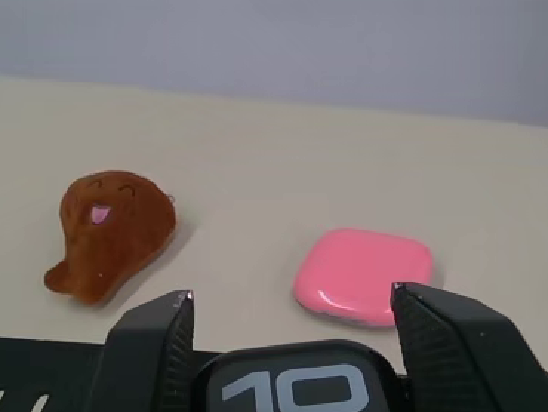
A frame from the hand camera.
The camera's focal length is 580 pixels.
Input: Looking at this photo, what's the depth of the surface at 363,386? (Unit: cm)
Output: about 8.6 cm
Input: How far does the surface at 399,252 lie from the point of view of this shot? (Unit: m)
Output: about 0.374 m
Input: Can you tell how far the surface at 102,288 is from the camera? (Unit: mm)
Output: about 380 mm
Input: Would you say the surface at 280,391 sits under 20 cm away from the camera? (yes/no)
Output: yes
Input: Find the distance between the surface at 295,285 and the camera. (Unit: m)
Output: about 0.372 m
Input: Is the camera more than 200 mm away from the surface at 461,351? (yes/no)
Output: no
